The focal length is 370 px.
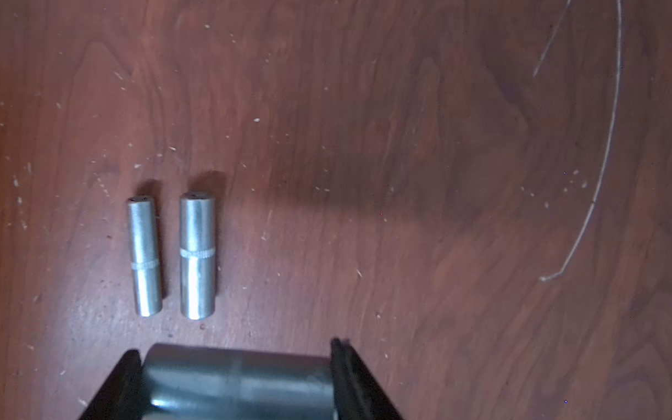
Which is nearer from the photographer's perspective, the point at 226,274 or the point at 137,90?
the point at 137,90

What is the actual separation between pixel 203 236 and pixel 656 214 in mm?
183

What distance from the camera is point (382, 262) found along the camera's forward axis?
17.0cm

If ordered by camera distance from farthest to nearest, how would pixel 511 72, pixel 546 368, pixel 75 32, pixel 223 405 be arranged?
pixel 546 368, pixel 511 72, pixel 75 32, pixel 223 405

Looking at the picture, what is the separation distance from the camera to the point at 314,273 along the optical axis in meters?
0.166

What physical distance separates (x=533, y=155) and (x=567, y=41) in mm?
43

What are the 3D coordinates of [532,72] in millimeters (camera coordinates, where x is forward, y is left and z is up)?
(165, -75, 52)

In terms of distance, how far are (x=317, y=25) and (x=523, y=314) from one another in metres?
0.143

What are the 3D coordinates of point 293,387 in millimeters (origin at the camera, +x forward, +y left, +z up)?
(84, 10, -35)

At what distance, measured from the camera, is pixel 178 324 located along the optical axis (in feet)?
0.525

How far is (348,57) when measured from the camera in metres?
0.150

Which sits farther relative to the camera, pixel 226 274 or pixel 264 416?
pixel 226 274

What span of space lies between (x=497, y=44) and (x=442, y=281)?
93 millimetres

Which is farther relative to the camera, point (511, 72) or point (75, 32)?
point (511, 72)

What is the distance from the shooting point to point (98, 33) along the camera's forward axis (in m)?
0.129

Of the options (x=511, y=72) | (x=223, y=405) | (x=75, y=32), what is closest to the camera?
(x=223, y=405)

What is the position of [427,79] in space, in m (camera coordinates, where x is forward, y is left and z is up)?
(0.158, -0.035, 0.050)

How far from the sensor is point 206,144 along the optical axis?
146 millimetres

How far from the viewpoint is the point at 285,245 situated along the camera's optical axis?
0.529ft

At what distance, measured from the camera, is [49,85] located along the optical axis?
0.129 metres

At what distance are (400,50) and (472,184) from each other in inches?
2.34

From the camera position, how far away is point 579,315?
19.0 cm

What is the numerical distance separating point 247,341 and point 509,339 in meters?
0.112
